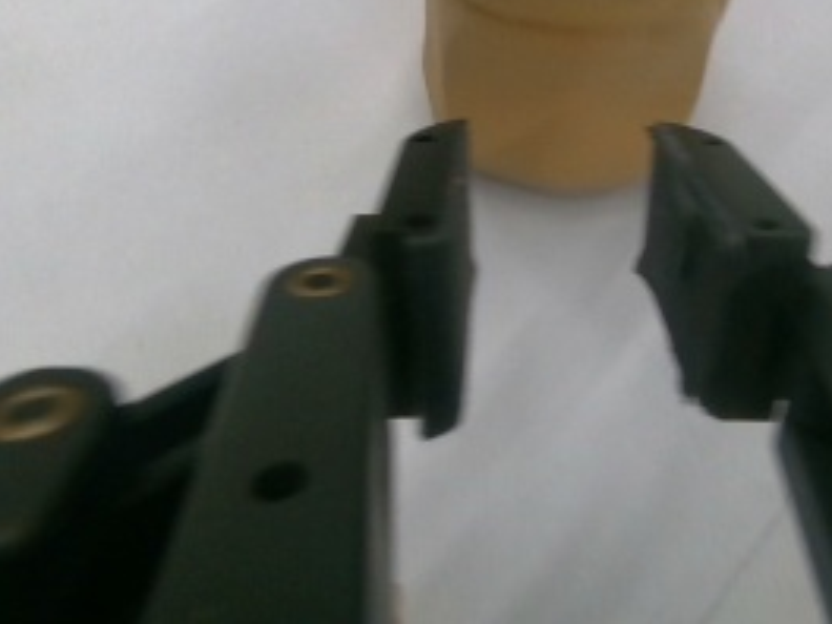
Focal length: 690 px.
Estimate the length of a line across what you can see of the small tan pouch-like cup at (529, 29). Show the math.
Real size ≈ 6.0 cm
Edges: (427, 29), (713, 29)
Size in the image = 713 − 427 = 286 px
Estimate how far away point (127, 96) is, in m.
0.185
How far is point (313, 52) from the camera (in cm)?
19.4
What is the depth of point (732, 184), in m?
0.092
